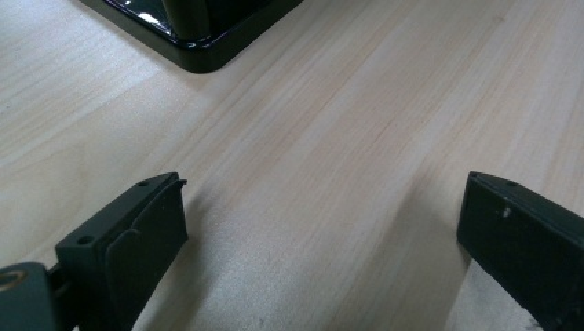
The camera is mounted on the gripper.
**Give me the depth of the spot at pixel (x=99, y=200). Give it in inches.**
Around 4.1 inches

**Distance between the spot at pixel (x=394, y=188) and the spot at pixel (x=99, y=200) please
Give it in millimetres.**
Around 104 millimetres

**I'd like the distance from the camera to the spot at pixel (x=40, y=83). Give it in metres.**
Around 0.129 metres

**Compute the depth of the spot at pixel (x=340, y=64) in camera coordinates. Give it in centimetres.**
Around 13.4 centimetres

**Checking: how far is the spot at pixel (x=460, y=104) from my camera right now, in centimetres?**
Around 12.5 centimetres

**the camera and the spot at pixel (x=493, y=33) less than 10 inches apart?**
Yes

